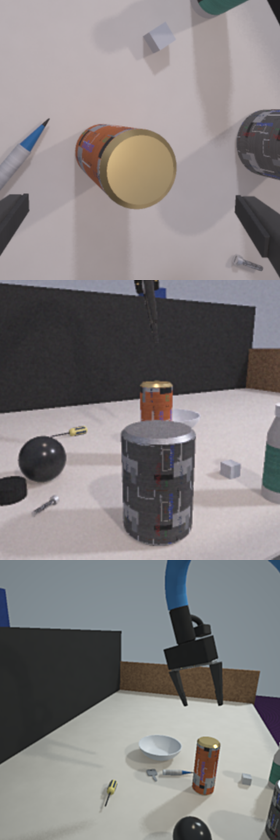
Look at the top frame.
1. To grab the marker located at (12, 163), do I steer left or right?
Left, that's it.
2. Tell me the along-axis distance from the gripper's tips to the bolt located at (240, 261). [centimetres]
About 21.7 centimetres.
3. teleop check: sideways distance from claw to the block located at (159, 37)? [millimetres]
25 millimetres right, roughly.
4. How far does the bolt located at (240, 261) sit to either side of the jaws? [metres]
Something like 0.115 metres right.
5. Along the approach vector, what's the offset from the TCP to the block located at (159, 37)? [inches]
Approximately 8.8 inches.
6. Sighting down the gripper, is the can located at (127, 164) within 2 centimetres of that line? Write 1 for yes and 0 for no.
1
